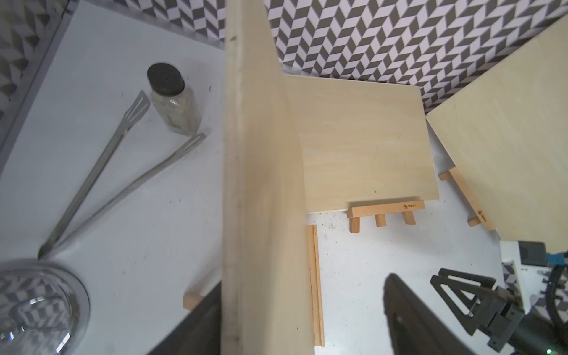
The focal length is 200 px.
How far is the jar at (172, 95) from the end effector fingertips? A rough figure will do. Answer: 0.34m
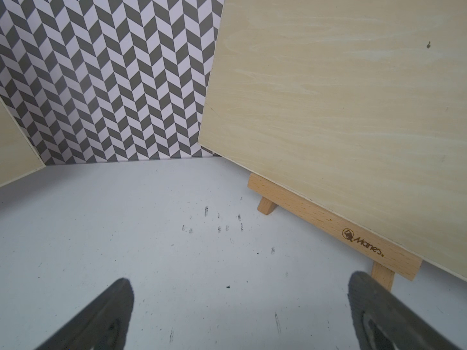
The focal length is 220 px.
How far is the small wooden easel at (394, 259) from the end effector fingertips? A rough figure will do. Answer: 0.19m
